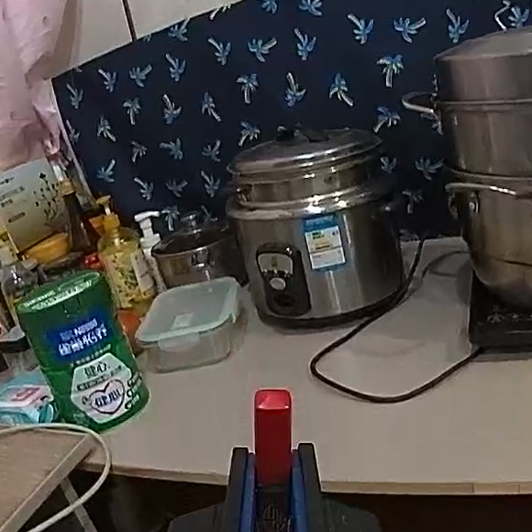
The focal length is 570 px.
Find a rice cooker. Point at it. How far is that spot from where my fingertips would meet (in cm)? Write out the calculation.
Where the fingertips would meet: at (279, 483), depth ≈ 12.9 cm
Rice cooker: at (314, 200), depth ≈ 75.7 cm
Ahead = object depth - fingertip depth = 75.7 - 12.9 = 62.8 cm
Right of the fingertips ≈ 5.2 cm
Down from the fingertips ≈ -20.7 cm
Distance = sqrt(ahead^2 + right^2 + down^2) = sqrt(62.8^2 + 5.2^2 + (-20.7)^2) = 66.3 cm
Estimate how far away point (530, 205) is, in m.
0.56
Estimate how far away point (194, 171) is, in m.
1.14
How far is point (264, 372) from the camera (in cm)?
76.4
